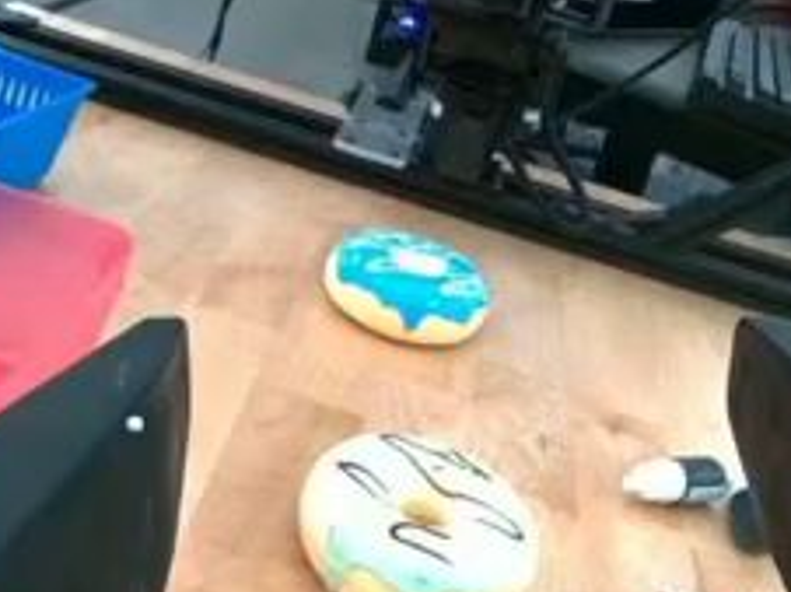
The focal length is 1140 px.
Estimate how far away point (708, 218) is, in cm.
72.8
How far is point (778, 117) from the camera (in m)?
0.916
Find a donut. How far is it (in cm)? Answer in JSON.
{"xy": [418, 530], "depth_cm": 36.9}
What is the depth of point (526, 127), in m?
0.786
